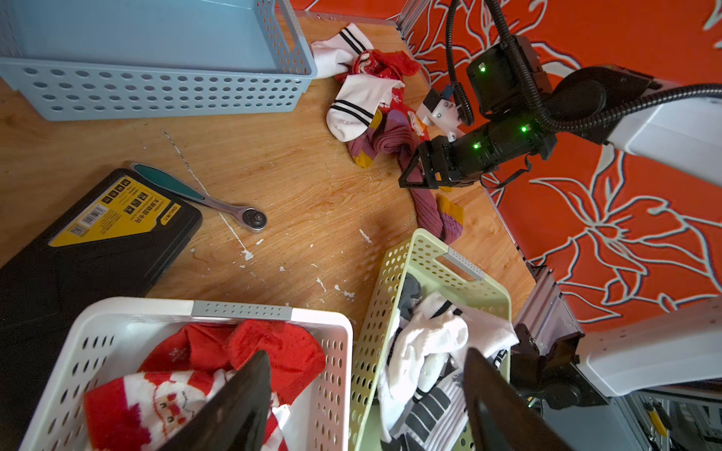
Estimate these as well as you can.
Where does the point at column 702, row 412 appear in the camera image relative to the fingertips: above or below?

Below.

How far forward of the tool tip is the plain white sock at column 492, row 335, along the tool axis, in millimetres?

169 mm.

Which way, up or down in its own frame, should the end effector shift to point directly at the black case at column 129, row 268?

Down.

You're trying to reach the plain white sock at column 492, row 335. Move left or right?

Right.

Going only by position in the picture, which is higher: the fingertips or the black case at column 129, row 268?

The black case at column 129, row 268.

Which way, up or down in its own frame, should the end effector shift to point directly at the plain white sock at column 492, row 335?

Down.

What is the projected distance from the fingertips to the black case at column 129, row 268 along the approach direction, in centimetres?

12.6 cm.

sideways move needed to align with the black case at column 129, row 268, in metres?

0.218 m left.

